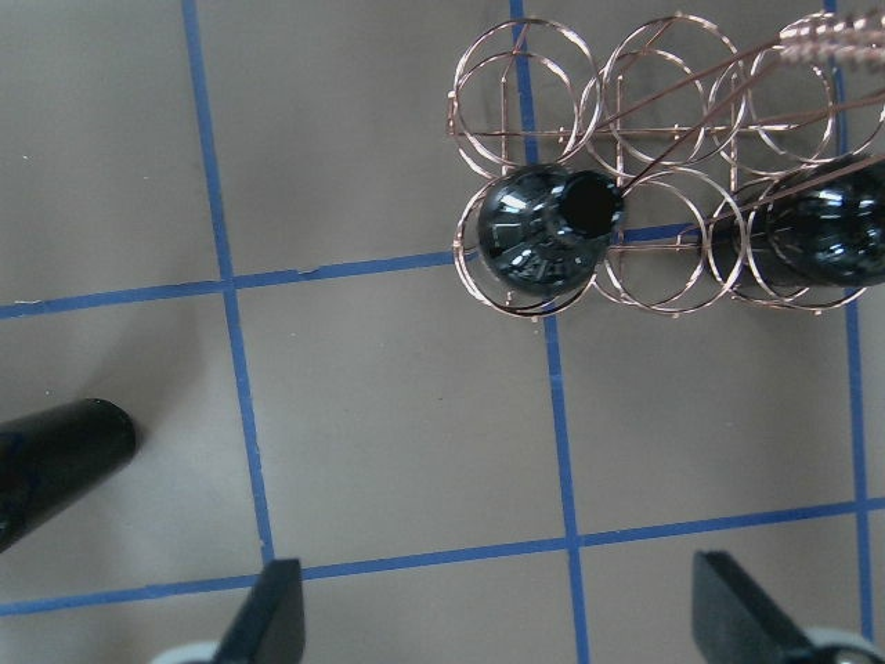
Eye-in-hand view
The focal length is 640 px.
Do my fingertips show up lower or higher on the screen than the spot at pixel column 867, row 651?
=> higher
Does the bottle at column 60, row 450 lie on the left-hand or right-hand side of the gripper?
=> left
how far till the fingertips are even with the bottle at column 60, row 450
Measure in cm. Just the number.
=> 24.7
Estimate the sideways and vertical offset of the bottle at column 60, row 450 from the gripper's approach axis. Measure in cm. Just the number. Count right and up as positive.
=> [-26.0, -4.0]
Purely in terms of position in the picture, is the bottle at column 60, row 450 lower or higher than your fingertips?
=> higher
